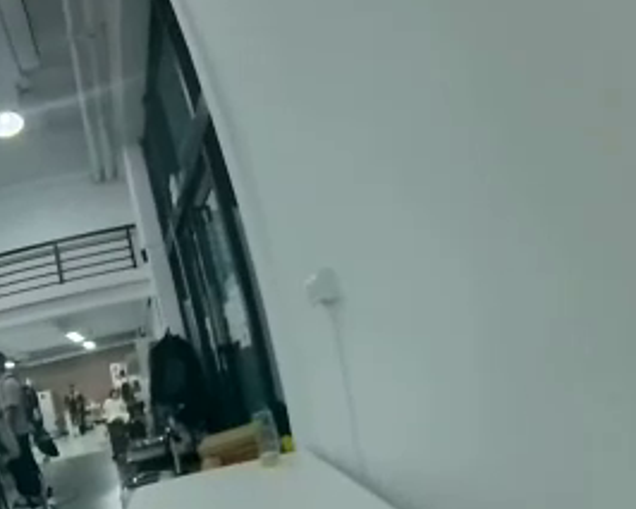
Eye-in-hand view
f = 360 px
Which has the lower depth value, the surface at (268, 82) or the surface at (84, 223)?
surface at (268, 82)

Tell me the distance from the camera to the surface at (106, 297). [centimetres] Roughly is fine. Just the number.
506

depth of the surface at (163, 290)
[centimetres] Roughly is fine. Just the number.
478

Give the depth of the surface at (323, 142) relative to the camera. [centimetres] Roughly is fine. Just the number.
92

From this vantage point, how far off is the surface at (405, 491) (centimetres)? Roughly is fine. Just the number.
73

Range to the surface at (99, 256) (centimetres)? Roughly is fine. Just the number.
542

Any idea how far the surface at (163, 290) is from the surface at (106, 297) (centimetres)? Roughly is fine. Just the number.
122

